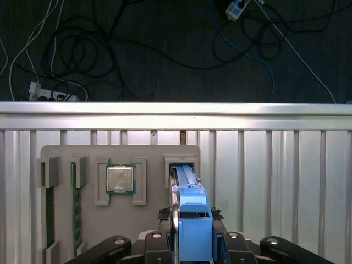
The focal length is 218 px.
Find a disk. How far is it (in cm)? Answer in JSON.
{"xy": [189, 221], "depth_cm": 13.0}
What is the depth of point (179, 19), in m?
1.10
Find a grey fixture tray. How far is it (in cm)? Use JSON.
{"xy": [143, 221], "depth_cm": 28.5}
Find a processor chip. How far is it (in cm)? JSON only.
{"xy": [120, 178], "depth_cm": 27.1}
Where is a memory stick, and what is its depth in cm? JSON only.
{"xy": [77, 203], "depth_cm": 26.5}
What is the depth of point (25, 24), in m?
1.08
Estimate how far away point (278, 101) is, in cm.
114.3
